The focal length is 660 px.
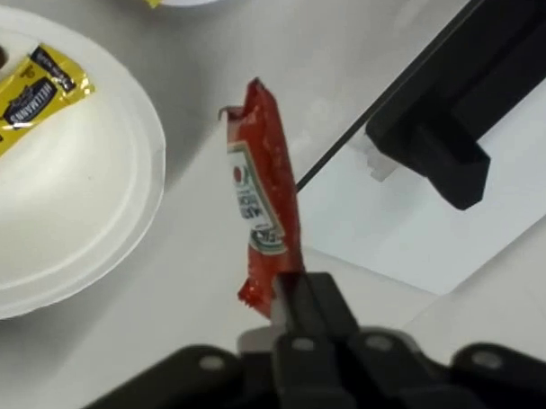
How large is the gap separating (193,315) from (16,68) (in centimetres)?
23.6

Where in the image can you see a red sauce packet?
[267,201]

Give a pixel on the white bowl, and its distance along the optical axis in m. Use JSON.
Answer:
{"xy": [58, 211], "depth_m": 0.299}

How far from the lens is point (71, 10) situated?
10.26 inches

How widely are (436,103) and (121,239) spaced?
0.575ft

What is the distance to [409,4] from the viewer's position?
0.326 metres

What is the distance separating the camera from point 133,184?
0.296 meters

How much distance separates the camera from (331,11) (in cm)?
31.1

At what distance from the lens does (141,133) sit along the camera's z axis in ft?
0.878

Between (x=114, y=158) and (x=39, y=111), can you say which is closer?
(x=39, y=111)

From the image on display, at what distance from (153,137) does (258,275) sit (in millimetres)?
110

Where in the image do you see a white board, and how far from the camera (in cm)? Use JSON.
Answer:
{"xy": [399, 238], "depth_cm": 45.7}

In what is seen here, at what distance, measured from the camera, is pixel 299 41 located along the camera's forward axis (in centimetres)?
31.6

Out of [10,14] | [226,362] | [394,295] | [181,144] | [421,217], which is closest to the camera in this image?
[226,362]

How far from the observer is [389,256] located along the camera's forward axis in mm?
469

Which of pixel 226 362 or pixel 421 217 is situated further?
pixel 421 217

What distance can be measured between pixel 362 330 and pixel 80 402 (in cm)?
38.6

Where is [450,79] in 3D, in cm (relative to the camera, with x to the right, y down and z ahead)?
(8.7, -6.2, 34.7)

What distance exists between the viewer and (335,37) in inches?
12.68

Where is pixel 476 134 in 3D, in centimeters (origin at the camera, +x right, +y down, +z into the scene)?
(10.8, -3.7, 37.6)
